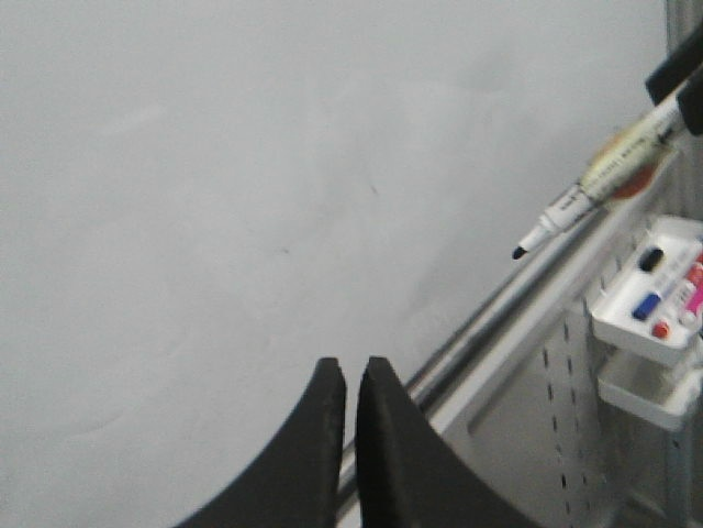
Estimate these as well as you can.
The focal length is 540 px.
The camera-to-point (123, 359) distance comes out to 8.7 in.
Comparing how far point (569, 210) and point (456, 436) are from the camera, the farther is point (456, 436).
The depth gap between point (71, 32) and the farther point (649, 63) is 13.2 in.
